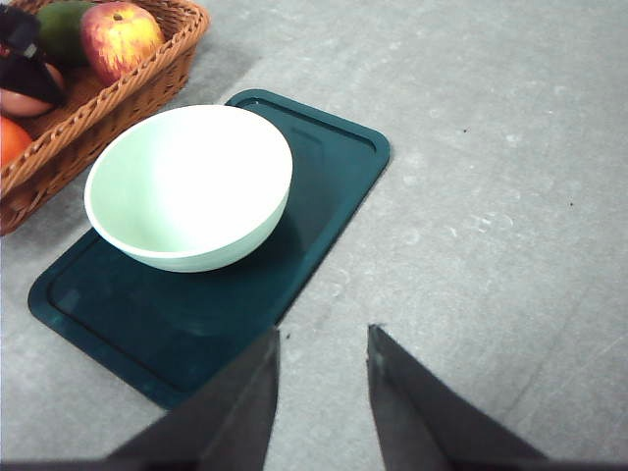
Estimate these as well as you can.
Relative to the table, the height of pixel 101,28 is 2.9 in.
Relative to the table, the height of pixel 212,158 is 1.4 in.
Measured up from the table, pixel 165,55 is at 2.4 in.
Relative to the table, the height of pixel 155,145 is 2.0 in.
